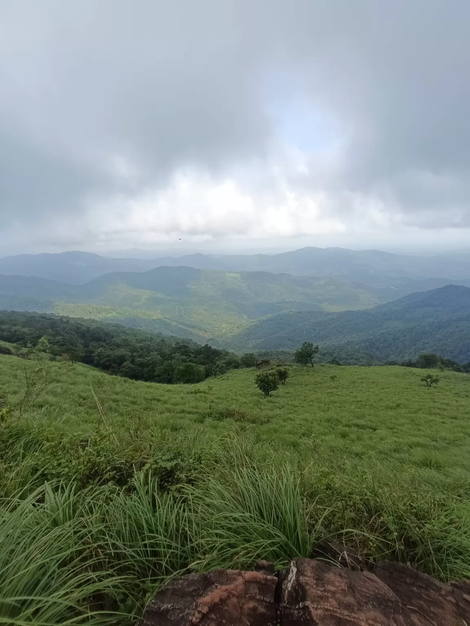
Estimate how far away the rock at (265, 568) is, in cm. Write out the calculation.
Opposite edges: (254, 565), (274, 570)
Real span ≈ 15.1 cm
Span in the image = √((274 − 254)² + (570 − 565)²) = 21 px
Focal length ≈ 280 px
Depth = focal length × real span / span in the image = 280 × 15.1 / 21 = 201.3 cm
